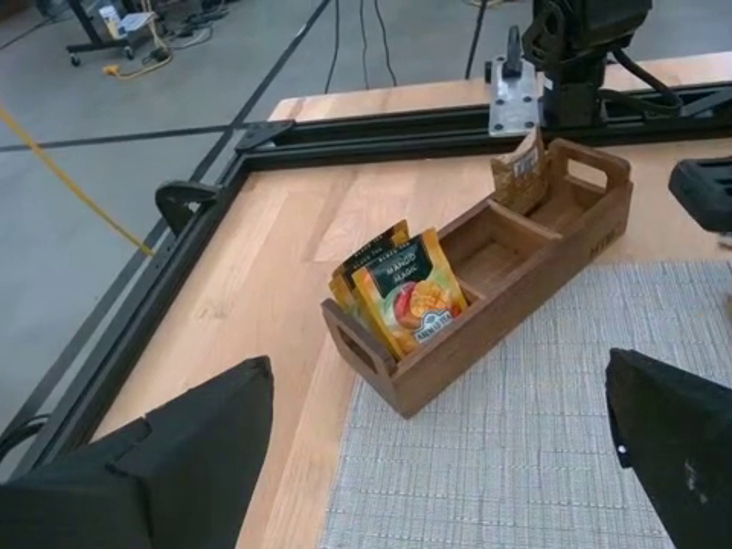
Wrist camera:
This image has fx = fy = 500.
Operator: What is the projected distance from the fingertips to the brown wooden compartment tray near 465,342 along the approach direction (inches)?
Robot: 7.7 inches
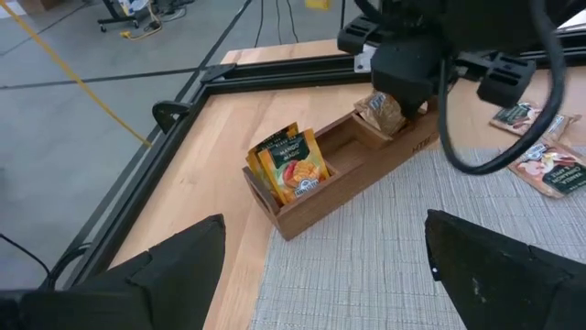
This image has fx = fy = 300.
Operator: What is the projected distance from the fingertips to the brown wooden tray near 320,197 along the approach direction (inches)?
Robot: 7.5 inches
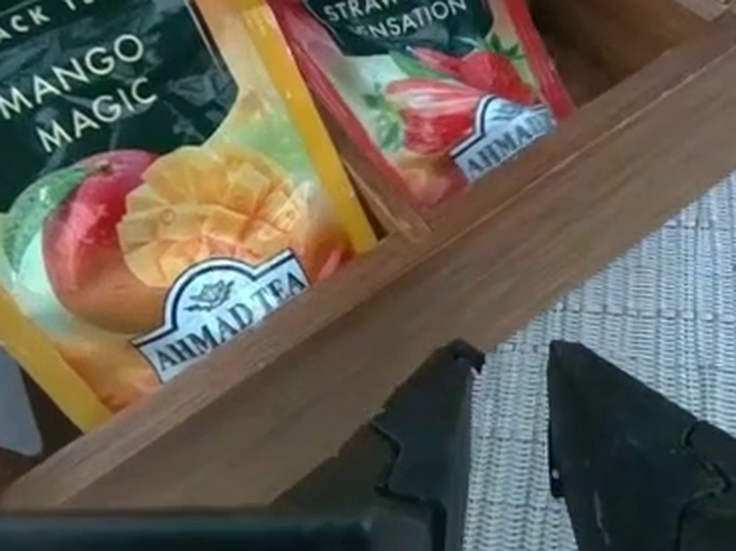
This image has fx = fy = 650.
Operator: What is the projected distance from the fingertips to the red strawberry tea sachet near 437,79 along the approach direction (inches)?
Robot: 2.0 inches
